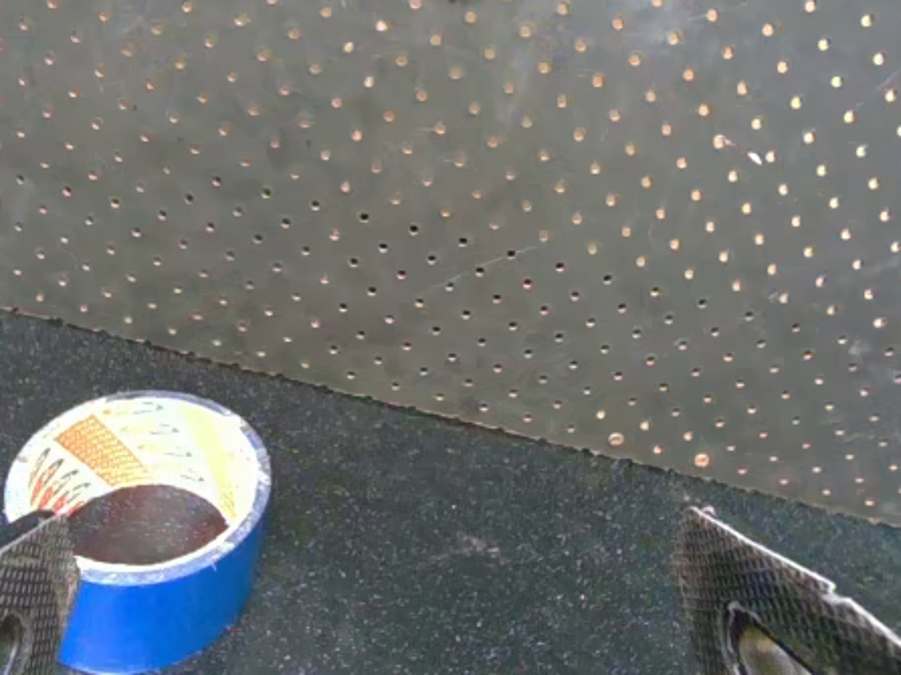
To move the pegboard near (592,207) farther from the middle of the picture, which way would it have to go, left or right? right
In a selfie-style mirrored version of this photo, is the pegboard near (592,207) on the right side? no
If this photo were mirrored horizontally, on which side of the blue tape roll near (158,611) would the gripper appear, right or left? left
